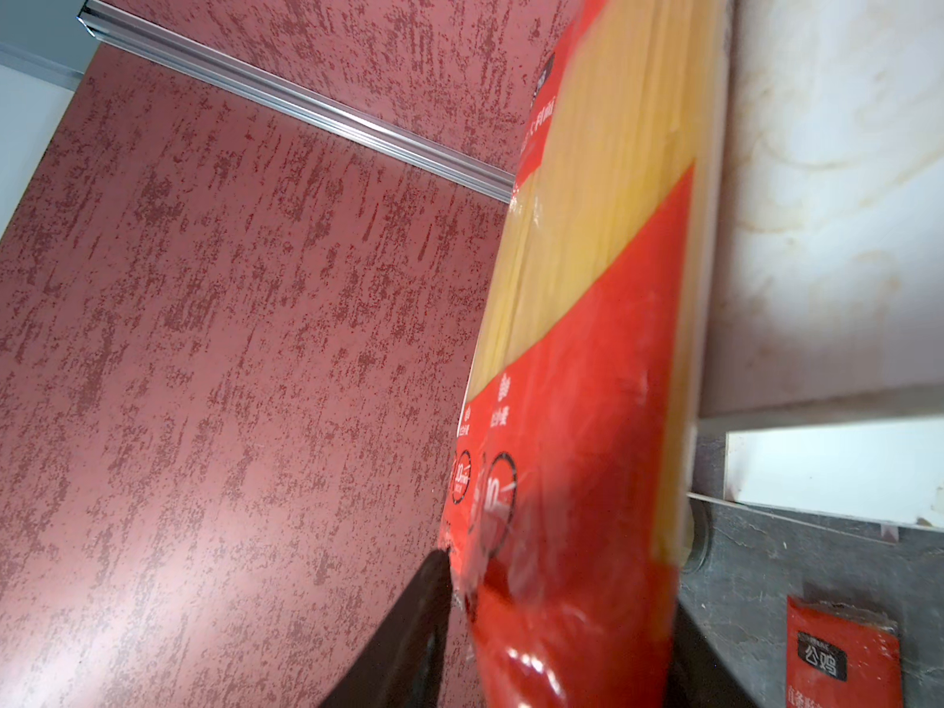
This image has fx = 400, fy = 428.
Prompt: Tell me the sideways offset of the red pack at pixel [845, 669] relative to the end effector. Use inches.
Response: 9.6 inches to the right

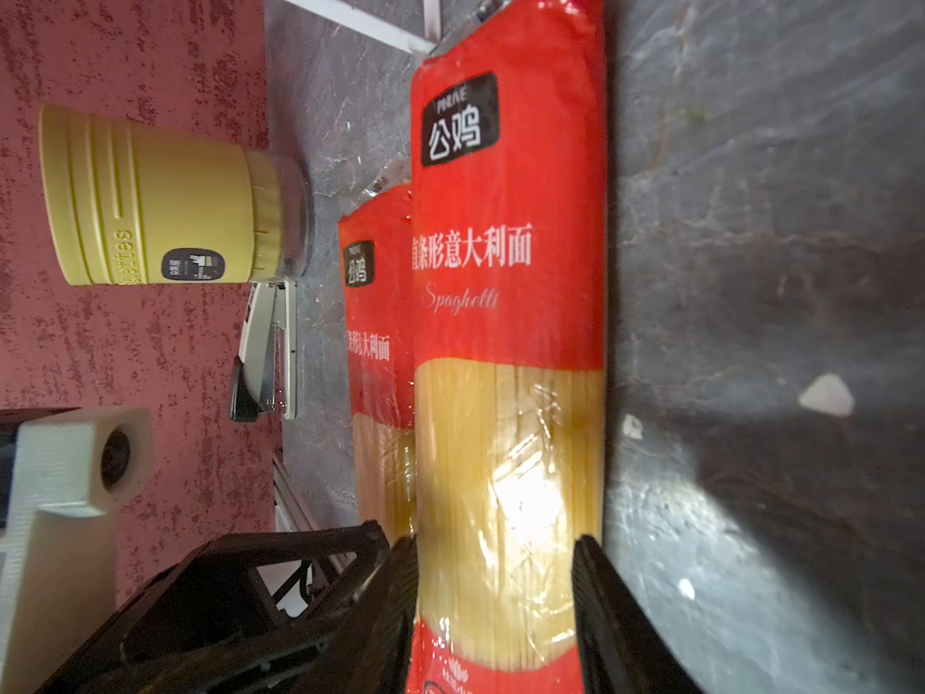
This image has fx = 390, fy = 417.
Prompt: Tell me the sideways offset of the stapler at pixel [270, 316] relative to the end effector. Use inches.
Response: 8.5 inches to the left

